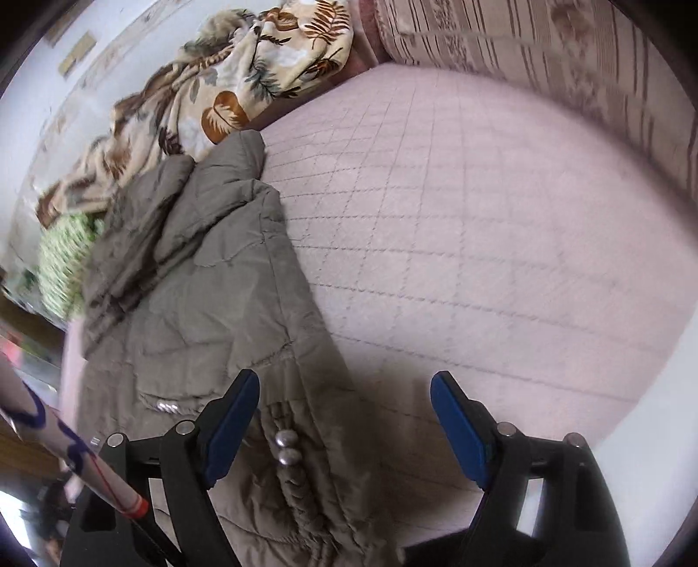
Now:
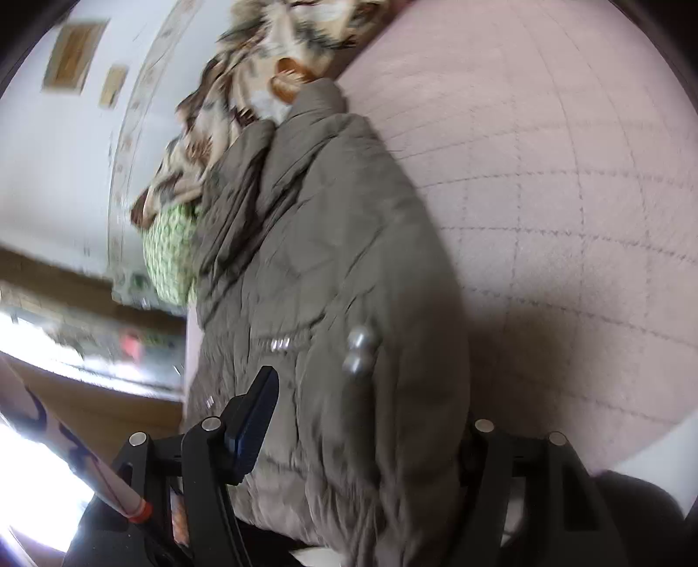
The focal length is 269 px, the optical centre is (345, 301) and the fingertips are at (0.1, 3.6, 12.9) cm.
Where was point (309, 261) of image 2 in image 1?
[200, 334]
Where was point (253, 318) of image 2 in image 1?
[139, 369]
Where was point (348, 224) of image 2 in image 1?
[248, 317]
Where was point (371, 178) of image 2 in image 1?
[274, 278]
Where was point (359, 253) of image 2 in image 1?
[265, 357]
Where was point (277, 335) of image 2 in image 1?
[164, 396]
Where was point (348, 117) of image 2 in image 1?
[262, 185]
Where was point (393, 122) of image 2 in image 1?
[300, 202]
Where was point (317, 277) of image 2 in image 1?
[207, 354]
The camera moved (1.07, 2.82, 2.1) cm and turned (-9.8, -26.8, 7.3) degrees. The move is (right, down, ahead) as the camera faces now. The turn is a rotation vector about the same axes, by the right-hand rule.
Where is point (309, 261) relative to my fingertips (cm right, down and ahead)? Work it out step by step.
Same point in image 1: (200, 334)
Lens distortion: too large to triangulate
Depth ≈ 17.2 cm
Right of the camera = (x − centre x) × depth ÷ focal length = (309 − 345) × 17.2 ÷ 269 = -2.3 cm
Down from the camera = (y − centre y) × depth ÷ focal length = (261 − 301) × 17.2 ÷ 269 = -2.6 cm
Offset = (right, down, depth) − fingertips = (-2.3, -2.6, 17.2) − (0.1, 3.6, 12.9) = (-2.4, -6.2, 4.3) cm
Would the fingertips close on that exact spot? no
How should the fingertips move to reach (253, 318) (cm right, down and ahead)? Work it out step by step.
Same point in image 1: (139, 369)
Lens distortion: too large to triangulate
Depth ≈ 23.8 cm
Right of the camera ≈ -8.5 cm
Down from the camera ≈ 1.6 cm
Offset = (right, down, depth) − fingertips = (-8.5, 1.6, 23.8) − (0.1, 3.6, 12.9) = (-8.6, -2.0, 10.9) cm
Would the fingertips close on that exact spot? no
